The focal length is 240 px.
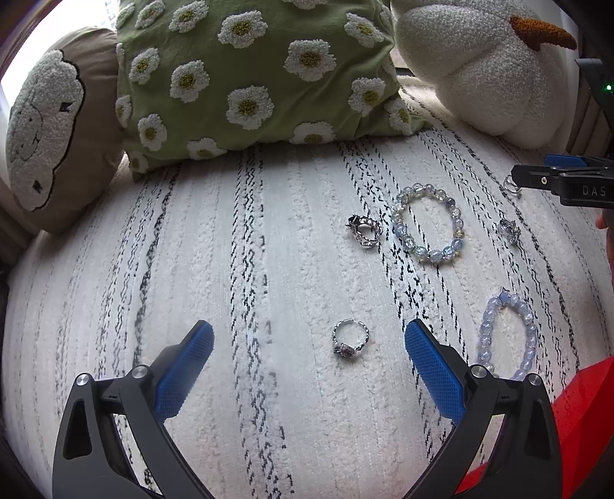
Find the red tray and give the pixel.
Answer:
(580, 418)

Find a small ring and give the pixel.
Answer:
(509, 229)

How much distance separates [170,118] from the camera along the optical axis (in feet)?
0.61

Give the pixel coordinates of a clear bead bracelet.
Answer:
(428, 223)

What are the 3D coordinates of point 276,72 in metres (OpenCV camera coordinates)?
(-0.028, -0.168, 0.169)

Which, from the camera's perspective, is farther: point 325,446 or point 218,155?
point 218,155

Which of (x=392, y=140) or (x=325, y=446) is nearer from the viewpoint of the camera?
(x=325, y=446)

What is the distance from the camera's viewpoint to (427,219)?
174 millimetres

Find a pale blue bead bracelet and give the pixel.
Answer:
[507,334]

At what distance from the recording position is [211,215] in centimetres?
20.0

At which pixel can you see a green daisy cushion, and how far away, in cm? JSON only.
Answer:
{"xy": [261, 73], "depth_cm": 16.8}

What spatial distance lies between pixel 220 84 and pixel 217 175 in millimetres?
99

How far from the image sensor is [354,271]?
15.7 cm

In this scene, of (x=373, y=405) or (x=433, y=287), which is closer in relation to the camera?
(x=373, y=405)

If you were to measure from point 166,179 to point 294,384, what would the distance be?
0.27m

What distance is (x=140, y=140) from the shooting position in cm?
20.5

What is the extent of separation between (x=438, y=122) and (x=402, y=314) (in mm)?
287

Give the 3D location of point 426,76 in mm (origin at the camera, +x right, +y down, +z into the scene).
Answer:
(170, -252, 230)

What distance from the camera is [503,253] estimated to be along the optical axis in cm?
14.8

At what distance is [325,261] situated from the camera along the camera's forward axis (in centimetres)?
16.3

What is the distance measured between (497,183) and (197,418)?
0.35 metres

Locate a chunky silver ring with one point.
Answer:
[363, 231]

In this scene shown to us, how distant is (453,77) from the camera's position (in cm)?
19.4
